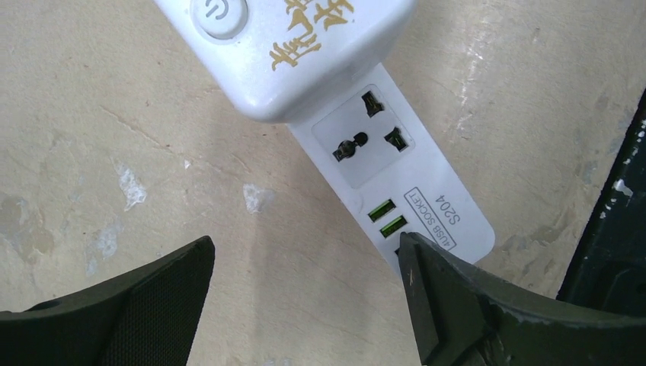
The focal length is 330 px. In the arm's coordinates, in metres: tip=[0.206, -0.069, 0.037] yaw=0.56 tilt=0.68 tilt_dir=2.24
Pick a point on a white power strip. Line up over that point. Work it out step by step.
White power strip: at (290, 53)
Going straight down, the gripper lands at: (318, 219)
Gap right in the picture ≈ 0.003 m
Gap up in the picture ≈ 0.067 m
Picture right, in the arm's axes = (cos(yaw), sin(yaw)) = (cos(0.56), sin(0.56)) = (0.847, 0.531)
Picture up, in the arm's axes = (-sin(yaw), cos(yaw)) = (-0.531, 0.847)
Move = gap right × picture right + gap up × picture up = 0.003 × (0.847, 0.531) + 0.067 × (-0.531, 0.847) = (-0.033, 0.058) m
New position = tip + move = (0.206, -0.069) + (-0.033, 0.058) = (0.173, -0.011) m
Distance to move = √((-0.033)² + 0.058²) = 0.067 m
Lined up before the move (within 0.02 m)? 0.067 ≥ 0.02, so no
